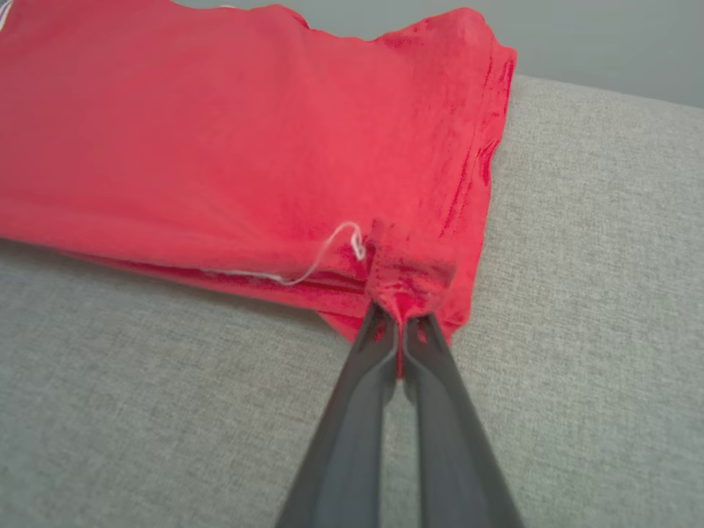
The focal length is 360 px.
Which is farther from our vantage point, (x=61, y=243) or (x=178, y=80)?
(x=178, y=80)

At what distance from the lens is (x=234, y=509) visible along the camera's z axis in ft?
0.385

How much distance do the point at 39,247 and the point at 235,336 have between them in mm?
109

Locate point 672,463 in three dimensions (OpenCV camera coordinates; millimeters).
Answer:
(107, 67, 108)

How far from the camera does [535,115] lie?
0.199 metres

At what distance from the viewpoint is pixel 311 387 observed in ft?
0.431

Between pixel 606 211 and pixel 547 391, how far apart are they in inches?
3.67

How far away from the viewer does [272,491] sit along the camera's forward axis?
0.387 feet

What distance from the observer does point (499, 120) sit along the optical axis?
184 mm

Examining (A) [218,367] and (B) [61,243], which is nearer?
(A) [218,367]

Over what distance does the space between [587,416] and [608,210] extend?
0.097 meters

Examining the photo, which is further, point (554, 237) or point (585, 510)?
point (554, 237)

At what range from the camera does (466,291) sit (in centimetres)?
13.7

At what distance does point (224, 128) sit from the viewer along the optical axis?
0.187m

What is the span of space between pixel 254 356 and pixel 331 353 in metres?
0.029

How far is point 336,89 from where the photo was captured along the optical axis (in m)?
0.194

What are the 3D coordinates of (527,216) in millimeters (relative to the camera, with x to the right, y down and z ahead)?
(81, -22, 159)
